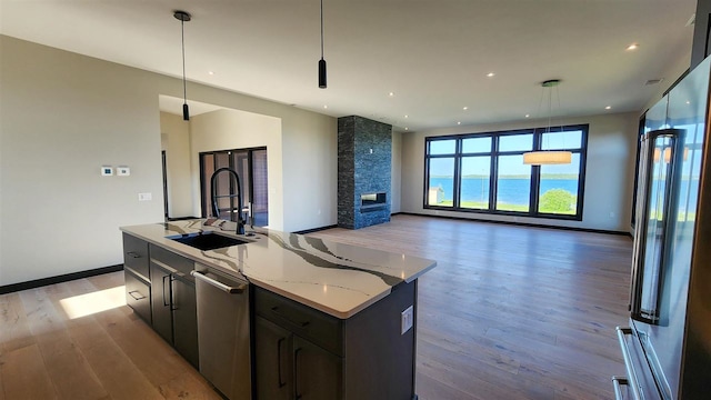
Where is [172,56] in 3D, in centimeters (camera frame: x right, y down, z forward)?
(-241, -189, 382)

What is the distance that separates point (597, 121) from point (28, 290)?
1112cm

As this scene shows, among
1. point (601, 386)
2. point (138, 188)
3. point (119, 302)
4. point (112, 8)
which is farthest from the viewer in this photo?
point (138, 188)

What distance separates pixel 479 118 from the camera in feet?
26.0

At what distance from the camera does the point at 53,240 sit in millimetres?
3744

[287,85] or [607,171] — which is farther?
[607,171]

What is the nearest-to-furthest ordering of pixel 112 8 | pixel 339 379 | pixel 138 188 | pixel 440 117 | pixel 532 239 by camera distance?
pixel 339 379, pixel 112 8, pixel 138 188, pixel 532 239, pixel 440 117

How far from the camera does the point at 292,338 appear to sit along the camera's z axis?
1355 mm

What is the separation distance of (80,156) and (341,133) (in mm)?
5264

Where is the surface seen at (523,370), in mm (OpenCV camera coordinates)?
(1242, 1258, 2141)

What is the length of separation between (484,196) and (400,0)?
25.2ft

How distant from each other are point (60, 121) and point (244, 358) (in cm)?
423

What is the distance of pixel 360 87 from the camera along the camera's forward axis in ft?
16.6

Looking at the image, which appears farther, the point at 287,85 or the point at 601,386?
the point at 287,85

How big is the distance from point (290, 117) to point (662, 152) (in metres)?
6.36

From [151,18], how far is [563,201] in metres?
9.33

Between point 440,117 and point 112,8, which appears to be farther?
point 440,117

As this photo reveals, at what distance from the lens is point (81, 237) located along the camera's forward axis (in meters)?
3.95

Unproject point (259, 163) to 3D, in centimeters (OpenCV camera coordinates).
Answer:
(-236, -89, 712)

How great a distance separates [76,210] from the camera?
3891 mm

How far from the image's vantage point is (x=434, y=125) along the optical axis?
29.8 ft

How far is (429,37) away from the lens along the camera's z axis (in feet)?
10.6

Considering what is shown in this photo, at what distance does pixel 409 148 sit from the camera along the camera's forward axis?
35.0 ft
